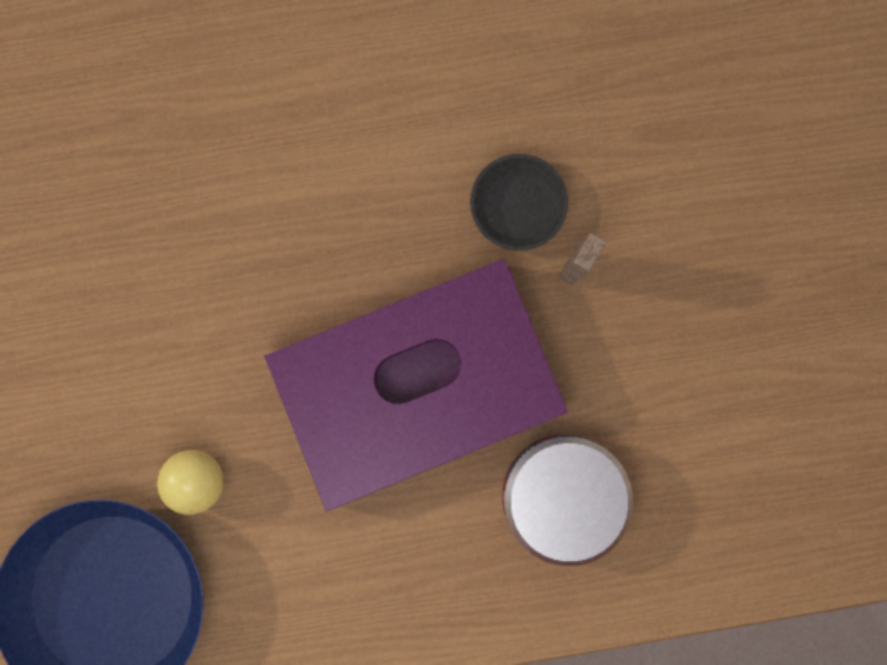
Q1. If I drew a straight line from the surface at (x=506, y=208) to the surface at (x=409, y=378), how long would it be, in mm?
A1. 138

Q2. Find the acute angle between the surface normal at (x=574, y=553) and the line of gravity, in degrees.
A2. 2

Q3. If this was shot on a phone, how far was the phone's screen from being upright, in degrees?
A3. 87

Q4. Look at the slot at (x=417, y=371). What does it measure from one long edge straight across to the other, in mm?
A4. 33

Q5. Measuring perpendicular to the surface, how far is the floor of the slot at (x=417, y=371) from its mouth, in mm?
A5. 29

